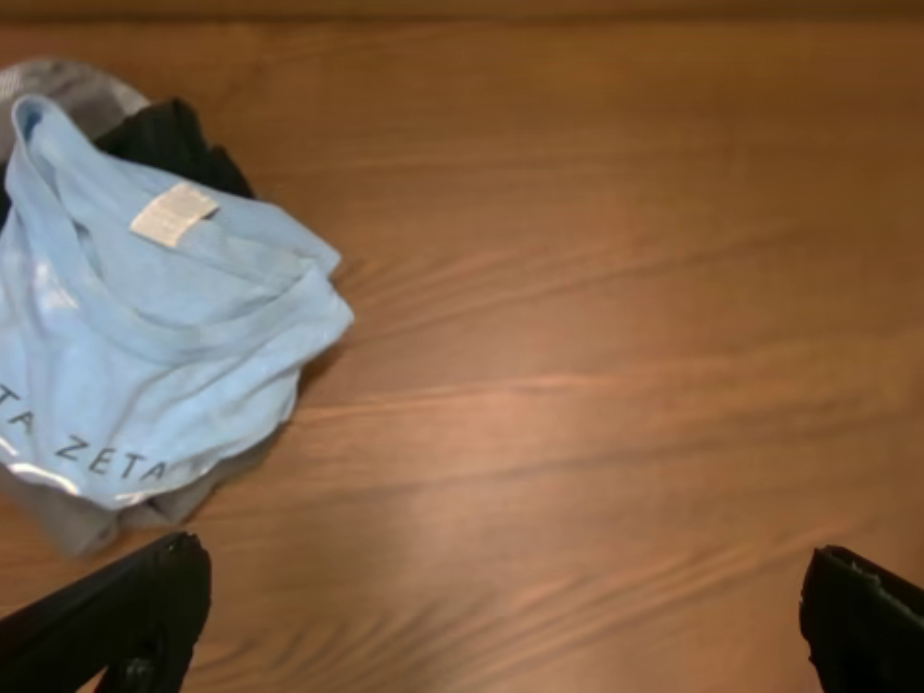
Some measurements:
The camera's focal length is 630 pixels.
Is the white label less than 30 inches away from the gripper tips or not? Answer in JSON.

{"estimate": true}

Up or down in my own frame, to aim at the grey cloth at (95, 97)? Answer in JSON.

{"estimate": "up"}

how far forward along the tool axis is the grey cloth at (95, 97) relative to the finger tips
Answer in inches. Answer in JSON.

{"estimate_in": 13.6}

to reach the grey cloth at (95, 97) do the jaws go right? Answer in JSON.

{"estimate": false}

